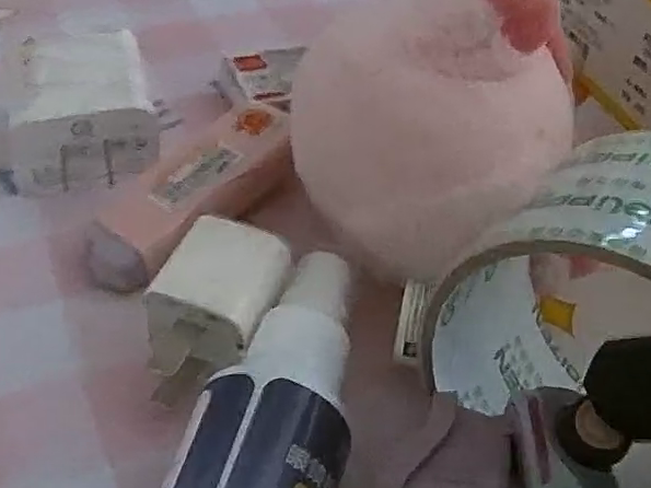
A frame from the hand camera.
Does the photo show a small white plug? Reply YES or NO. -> YES
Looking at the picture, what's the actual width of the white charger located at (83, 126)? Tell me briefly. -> It's about 0.042 m across.
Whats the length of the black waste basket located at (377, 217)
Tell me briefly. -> I'd need a view that shows the black waste basket, and this one doesn't.
